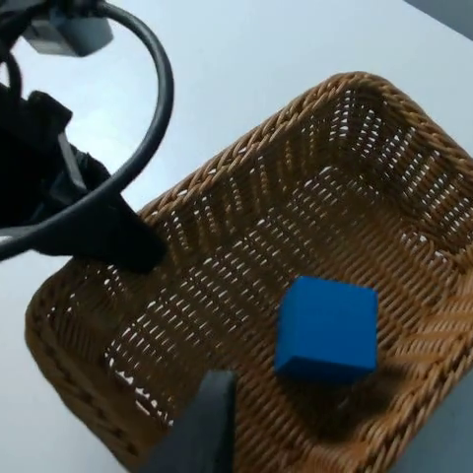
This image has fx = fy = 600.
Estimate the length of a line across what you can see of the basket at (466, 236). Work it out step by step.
Actual size: about 20.5 cm
Edge pixels: (196, 171), (402, 450)
Size in pixels = sqrt((402 - 196)^2 + (450 - 171)^2) = 347 px
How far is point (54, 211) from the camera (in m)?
0.258
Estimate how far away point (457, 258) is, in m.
0.450
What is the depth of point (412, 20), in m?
0.635
